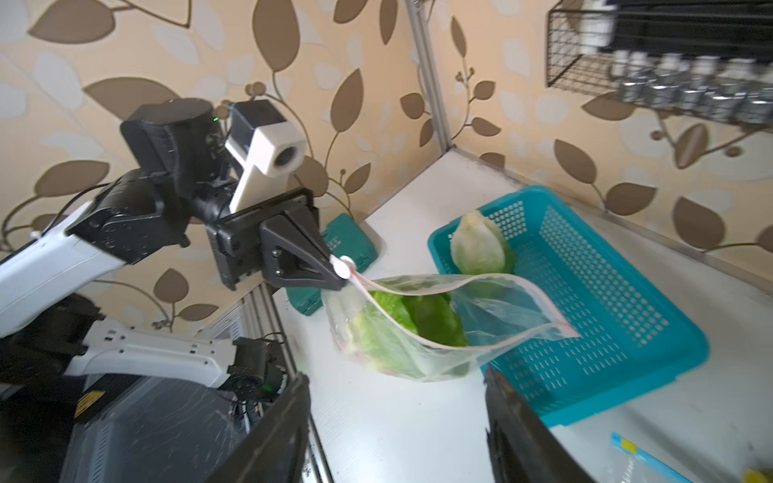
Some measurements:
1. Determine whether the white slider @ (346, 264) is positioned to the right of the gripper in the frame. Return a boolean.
false
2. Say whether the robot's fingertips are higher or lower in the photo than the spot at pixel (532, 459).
higher
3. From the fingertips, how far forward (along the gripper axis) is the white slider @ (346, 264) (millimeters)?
133mm
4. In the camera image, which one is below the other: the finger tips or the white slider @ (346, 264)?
the finger tips
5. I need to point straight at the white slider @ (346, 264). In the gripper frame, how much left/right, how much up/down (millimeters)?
41mm to the left, 34mm down
